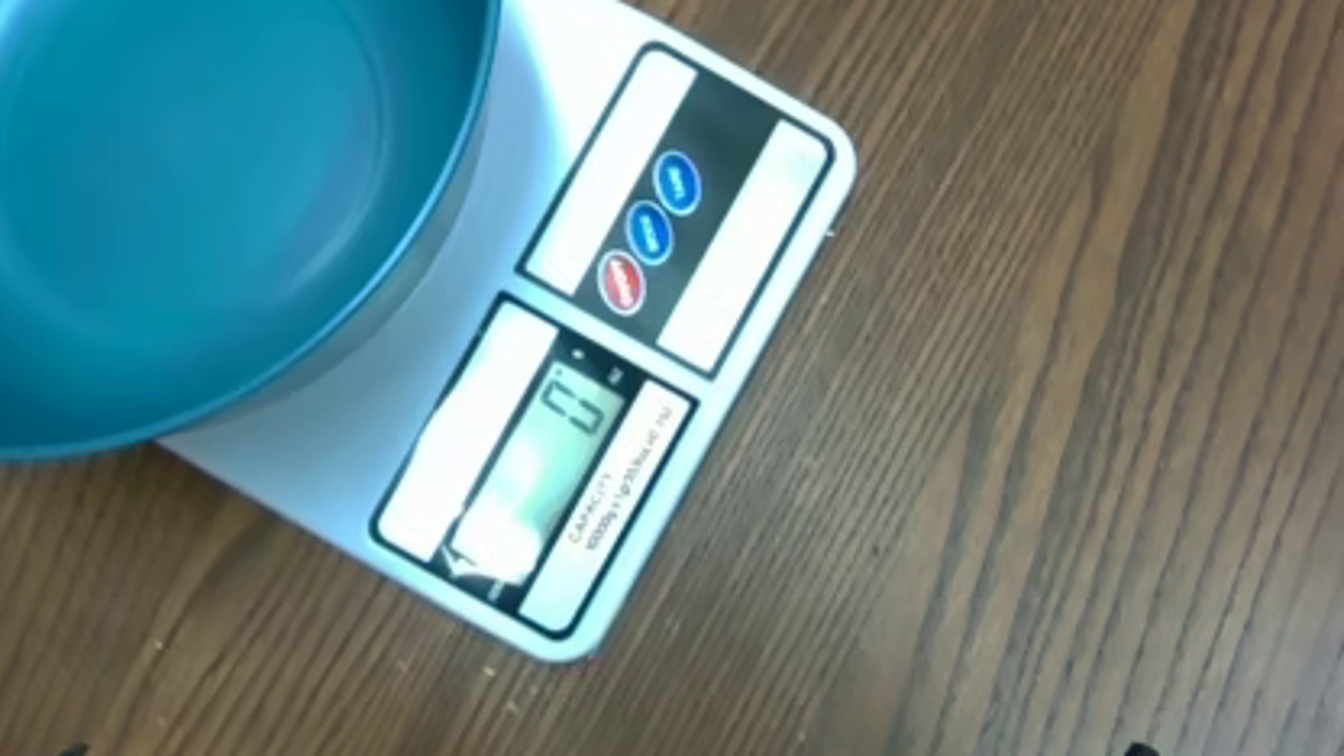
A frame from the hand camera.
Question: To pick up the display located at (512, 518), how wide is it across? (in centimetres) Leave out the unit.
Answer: 2.0

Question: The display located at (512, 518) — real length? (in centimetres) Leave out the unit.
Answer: 5.5

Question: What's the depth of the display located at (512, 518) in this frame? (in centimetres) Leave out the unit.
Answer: 25.5

